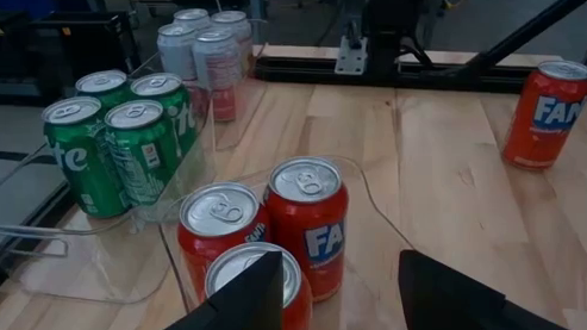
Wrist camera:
What's the grasp width for the lone red can located at (x=547, y=98)?
Answer:
roughly 6.6 cm
